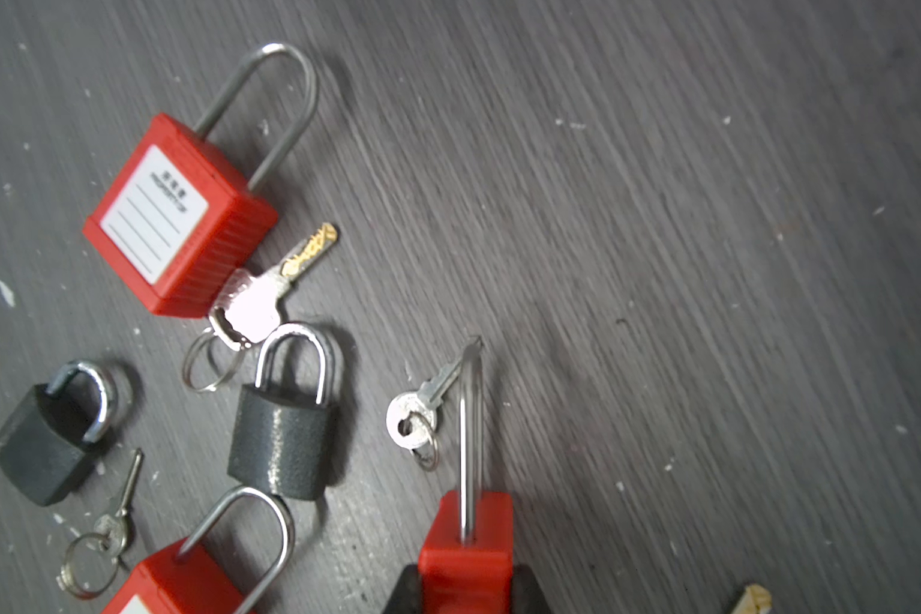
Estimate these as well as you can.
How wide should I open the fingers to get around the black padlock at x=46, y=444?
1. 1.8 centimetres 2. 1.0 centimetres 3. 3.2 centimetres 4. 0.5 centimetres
3. 3.2 centimetres

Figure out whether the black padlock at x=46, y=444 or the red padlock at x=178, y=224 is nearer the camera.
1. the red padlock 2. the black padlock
1. the red padlock

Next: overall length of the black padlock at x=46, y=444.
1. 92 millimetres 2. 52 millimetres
2. 52 millimetres

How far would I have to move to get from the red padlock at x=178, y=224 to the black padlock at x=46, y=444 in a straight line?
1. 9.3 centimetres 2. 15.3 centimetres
1. 9.3 centimetres

